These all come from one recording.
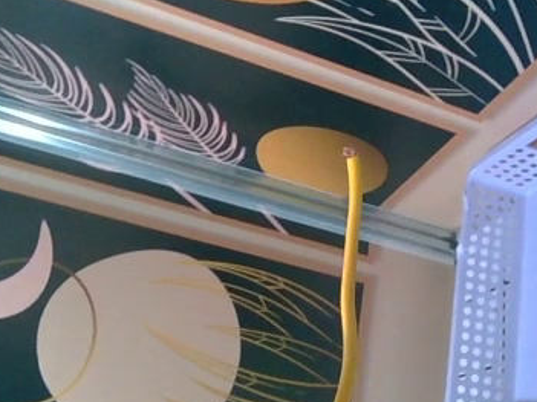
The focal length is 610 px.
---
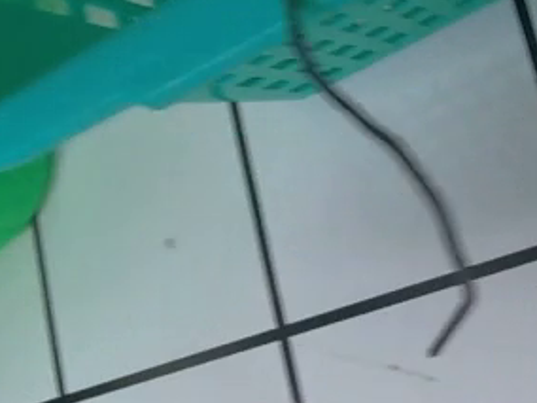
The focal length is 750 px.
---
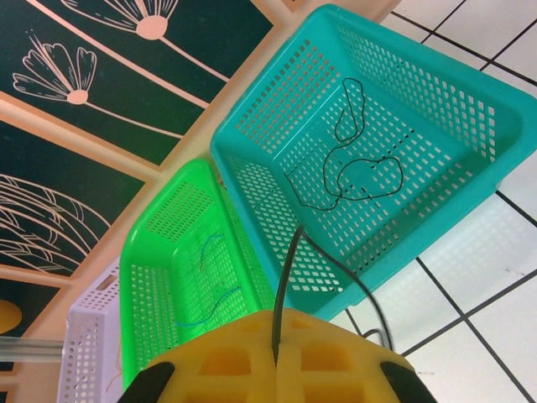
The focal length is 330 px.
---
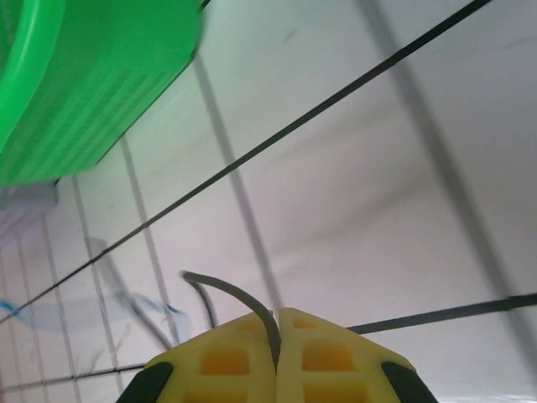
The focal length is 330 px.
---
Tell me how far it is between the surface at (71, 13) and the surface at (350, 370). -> 6 inches
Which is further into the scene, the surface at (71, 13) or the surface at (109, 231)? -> the surface at (109, 231)
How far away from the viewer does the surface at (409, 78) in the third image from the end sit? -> 9 inches
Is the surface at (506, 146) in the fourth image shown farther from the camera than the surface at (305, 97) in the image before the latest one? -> no
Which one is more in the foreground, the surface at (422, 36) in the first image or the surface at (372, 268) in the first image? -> the surface at (422, 36) in the first image
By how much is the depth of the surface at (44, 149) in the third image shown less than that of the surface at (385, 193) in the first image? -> 14 inches
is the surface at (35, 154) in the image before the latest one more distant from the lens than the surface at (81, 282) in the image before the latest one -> no
